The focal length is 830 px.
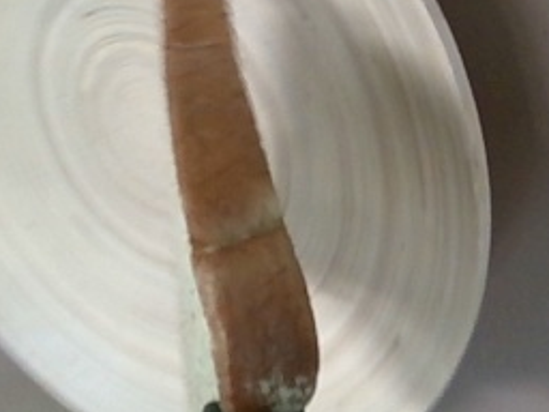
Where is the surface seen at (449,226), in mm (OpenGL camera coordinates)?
(48, -5, -226)

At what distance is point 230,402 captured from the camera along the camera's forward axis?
0.475 ft

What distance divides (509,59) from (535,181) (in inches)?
1.62

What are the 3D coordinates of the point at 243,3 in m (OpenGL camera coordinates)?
(-0.010, 0.067, -0.272)

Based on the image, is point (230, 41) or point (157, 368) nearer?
point (230, 41)

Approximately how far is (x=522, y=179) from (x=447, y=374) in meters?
0.070

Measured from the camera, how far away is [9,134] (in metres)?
0.375

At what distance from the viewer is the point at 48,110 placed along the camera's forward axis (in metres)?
0.360

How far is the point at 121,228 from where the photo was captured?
0.368m

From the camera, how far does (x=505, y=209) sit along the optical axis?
27.3 centimetres

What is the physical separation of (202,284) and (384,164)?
10.6 cm

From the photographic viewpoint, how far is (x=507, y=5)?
242 mm

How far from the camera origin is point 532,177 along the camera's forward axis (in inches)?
10.34

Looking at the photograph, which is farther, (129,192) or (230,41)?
(129,192)

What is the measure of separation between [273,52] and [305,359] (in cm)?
14.4

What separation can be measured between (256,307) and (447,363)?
105 mm

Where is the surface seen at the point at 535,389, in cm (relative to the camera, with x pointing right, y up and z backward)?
(9.4, -6.6, -30.0)

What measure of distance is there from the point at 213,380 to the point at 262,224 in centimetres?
3.1

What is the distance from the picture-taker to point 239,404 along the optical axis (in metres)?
0.145

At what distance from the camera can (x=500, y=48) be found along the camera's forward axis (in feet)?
0.819
